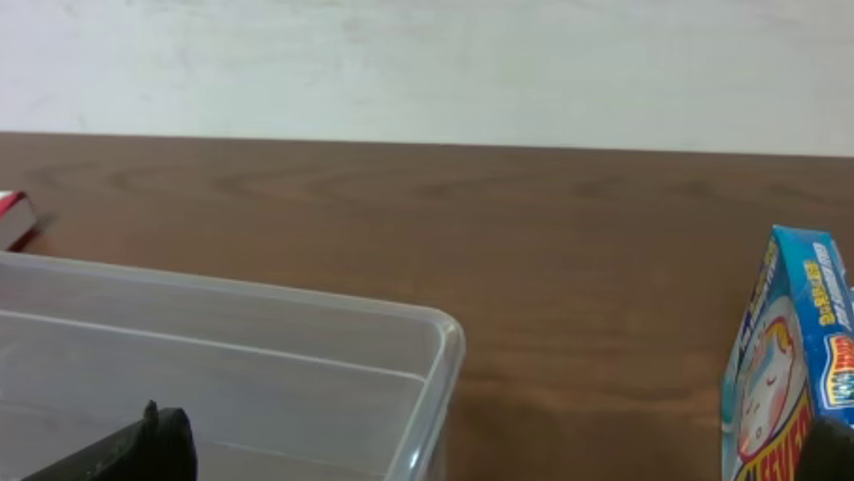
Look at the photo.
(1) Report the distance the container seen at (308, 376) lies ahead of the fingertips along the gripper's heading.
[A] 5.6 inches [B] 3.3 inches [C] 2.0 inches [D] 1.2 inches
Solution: [A]
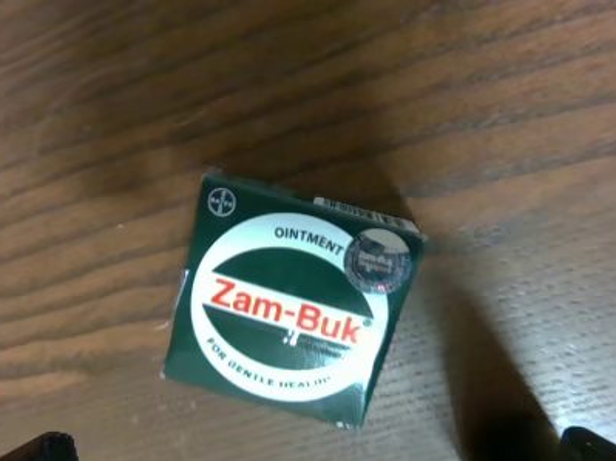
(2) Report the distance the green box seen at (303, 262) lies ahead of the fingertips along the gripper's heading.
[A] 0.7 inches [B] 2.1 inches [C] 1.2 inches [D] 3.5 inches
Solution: [B]
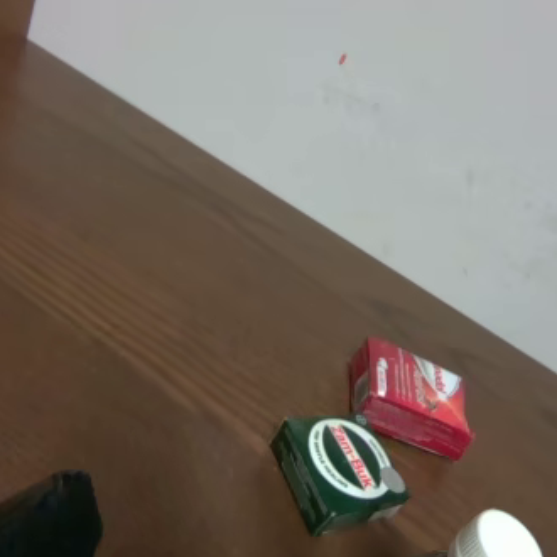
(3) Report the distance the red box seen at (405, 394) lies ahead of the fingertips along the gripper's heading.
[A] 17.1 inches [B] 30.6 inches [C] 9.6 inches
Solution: [C]
